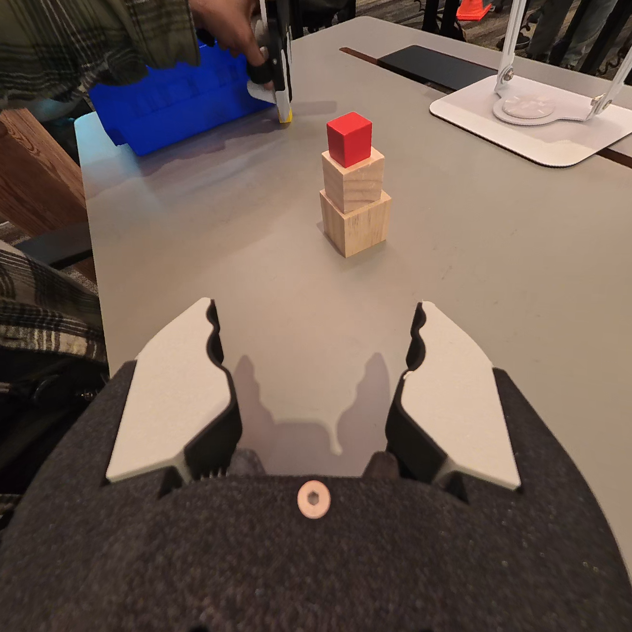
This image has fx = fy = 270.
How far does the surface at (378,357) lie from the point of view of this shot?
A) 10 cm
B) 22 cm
B)
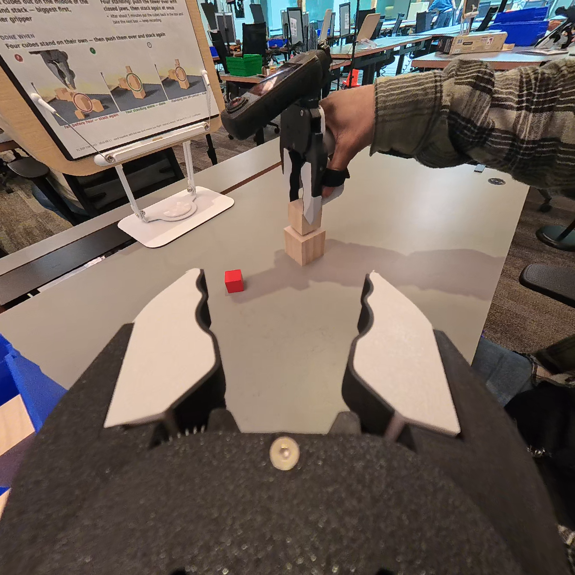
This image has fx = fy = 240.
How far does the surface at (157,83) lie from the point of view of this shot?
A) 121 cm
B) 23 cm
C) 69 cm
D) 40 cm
D)
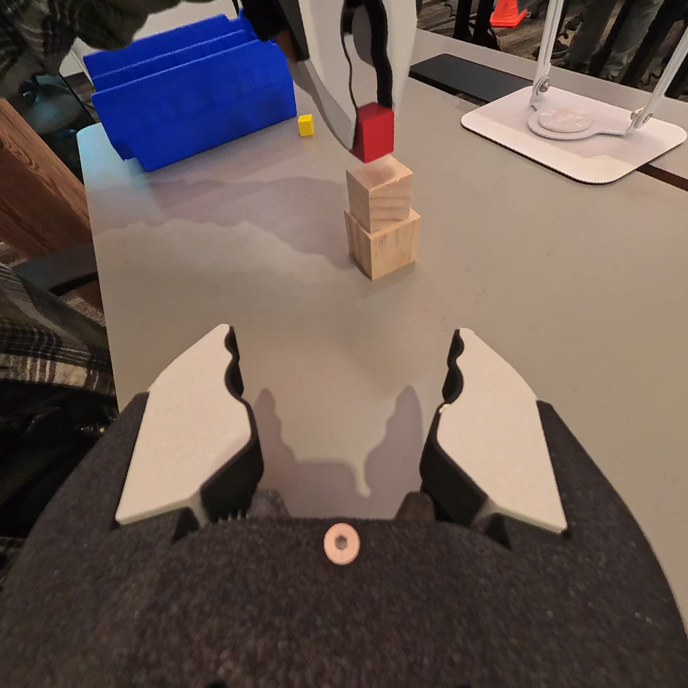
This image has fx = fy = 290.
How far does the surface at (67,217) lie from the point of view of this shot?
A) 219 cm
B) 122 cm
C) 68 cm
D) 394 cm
C)
